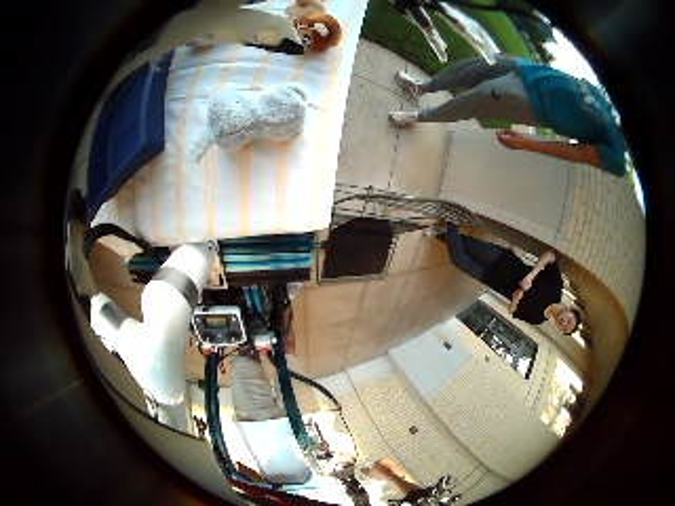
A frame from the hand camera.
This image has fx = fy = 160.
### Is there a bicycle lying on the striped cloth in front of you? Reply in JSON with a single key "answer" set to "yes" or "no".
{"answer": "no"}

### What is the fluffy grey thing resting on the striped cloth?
It looks like a grey plush toy.

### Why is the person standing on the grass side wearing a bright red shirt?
The shirt of the person near the grass is actually teal, not red.

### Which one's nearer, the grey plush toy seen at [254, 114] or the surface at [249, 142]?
the grey plush toy seen at [254, 114]

